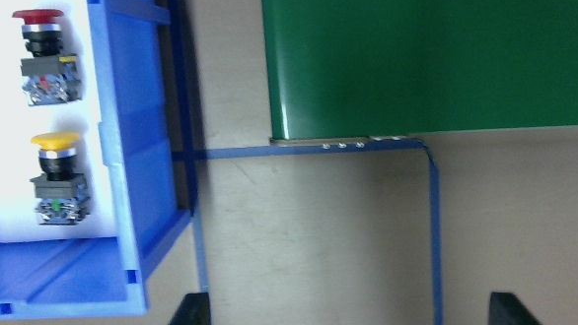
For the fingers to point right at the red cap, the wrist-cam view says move up.
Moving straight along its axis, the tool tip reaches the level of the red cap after 22.0 cm.
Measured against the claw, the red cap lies left.
